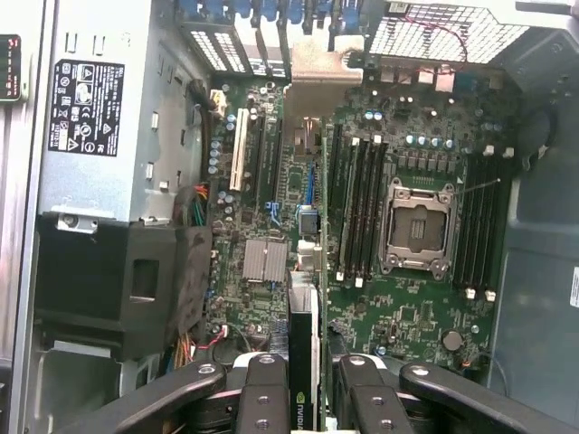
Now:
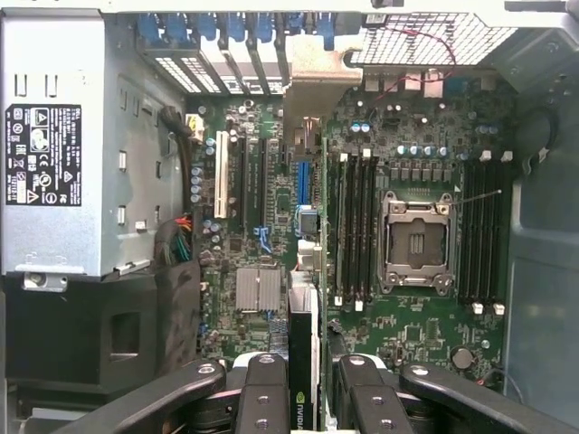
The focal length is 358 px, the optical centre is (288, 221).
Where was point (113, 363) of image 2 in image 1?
[132, 304]
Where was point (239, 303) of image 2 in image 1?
[245, 272]
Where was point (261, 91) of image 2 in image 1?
[283, 75]
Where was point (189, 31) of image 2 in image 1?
[225, 8]
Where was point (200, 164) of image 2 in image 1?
[219, 138]
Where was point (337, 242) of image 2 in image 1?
[343, 221]
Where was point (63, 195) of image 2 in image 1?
[101, 145]
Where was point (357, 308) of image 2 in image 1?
[357, 285]
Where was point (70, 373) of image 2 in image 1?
[93, 309]
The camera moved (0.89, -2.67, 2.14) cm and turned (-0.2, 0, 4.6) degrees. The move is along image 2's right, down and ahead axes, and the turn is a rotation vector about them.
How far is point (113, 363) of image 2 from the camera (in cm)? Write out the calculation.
Same point in image 1: (132, 304)
Lens distortion: small
Without the rotation = (132, 304) rotated by (0.2, 0, -4.6) degrees = (139, 315)
Parallax in y = 315 − 363 = -48 px
Pixels from centre = 315 − 221 = 94 px
Depth = (focal length × move down − pixels from centre × move ahead) / parallax = (358 × (-2.67) − 94 × 2.14) / (-48) = (-955.86 − 201.16) / (-48) = -1157.02 / (-48) = 24.1 cm
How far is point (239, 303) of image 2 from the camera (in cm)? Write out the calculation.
Same point in image 1: (245, 272)
Lens distortion: small
Without the rotation = (245, 272) rotated by (0.2, 0, -4.6) degrees = (249, 274)
Parallax in y = 274 − 303 = -29 px
Pixels from centre = 274 − 221 = 53 px
Depth = (focal length × move down − pixels from centre × move ahead) / parallax = (358 × (-2.67) − 53 × 2.14) / (-29) = (-955.86 − 113.42) / (-29) = -1069.28 / (-29) = 36.9 cm
